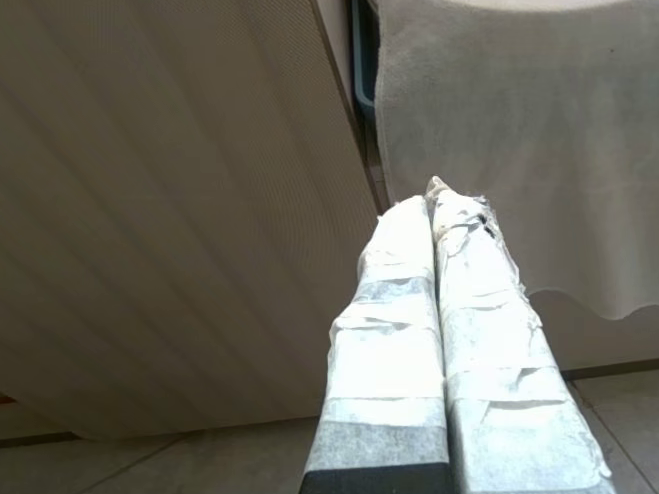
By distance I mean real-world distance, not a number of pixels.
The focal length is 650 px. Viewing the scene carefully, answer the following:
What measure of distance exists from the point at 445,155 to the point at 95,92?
193mm

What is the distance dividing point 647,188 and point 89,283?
0.378 m

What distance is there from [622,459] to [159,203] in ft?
1.702

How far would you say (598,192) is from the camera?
0.391 metres

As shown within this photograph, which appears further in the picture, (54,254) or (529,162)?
(54,254)

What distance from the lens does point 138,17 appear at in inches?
10.83

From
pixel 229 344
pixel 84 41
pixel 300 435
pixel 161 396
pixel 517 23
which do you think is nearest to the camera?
pixel 84 41

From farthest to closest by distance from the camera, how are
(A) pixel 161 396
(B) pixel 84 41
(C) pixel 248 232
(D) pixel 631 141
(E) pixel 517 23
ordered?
(A) pixel 161 396, (C) pixel 248 232, (D) pixel 631 141, (E) pixel 517 23, (B) pixel 84 41

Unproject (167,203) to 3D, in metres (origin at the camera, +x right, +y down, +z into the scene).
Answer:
(-0.094, -0.025, 0.383)

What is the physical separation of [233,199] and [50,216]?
113 millimetres

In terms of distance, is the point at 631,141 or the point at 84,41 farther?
the point at 631,141

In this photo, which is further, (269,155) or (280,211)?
(280,211)

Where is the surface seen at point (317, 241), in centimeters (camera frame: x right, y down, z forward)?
(-0.7, -0.4, 41.4)

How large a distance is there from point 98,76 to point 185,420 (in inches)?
18.86

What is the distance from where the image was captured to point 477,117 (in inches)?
13.98

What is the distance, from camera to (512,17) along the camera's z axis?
1.065 feet

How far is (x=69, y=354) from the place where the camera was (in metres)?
0.559

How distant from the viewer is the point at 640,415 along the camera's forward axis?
0.635 meters

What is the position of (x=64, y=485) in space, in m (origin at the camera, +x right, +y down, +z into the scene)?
(-0.313, 0.283, 0.780)

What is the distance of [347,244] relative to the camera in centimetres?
42.0

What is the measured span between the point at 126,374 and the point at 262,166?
327mm

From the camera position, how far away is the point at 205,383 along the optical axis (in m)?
0.618

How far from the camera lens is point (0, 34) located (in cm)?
28.5
